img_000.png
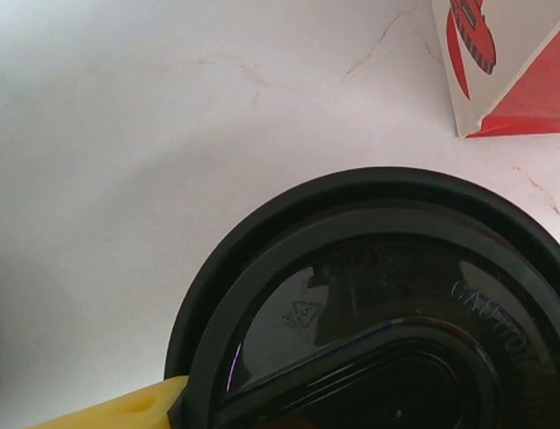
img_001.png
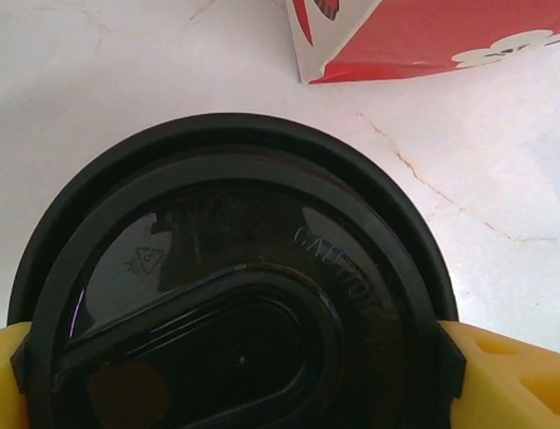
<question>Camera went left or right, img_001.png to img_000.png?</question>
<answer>left</answer>
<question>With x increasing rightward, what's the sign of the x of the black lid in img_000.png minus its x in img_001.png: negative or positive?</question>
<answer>positive</answer>
